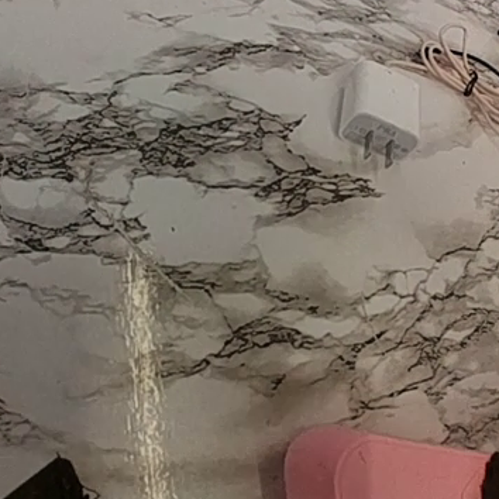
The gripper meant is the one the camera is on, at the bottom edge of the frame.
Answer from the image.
**Question:** Which horizontal and vertical shift centers the end effector on the white charger plug? Use centimeters. Use signs: + is left and down.
**Answer:** (-5.0, -5.0)

**Question:** how far till the fingertips are even with the white charger plug
Use centimeters.
**Answer:** 17.7

